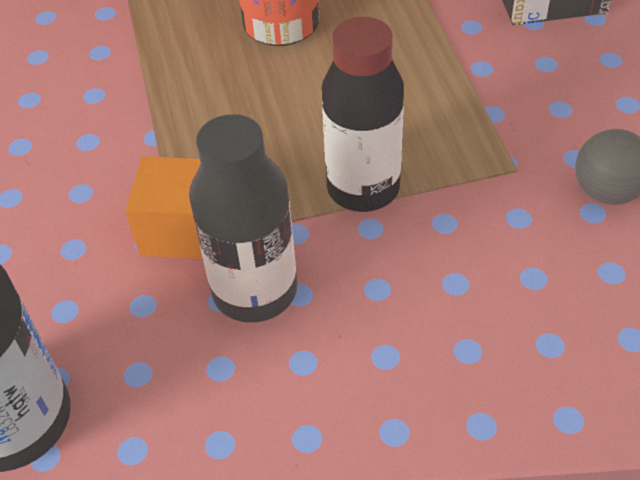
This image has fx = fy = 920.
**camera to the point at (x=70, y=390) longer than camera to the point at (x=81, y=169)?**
No

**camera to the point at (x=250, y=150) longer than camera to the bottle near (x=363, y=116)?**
No

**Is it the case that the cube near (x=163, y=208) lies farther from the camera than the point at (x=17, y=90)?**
No

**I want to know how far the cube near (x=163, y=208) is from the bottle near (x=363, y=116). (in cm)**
I get 11.6 centimetres.

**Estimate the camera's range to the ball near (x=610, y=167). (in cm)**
That's 50.1 centimetres.

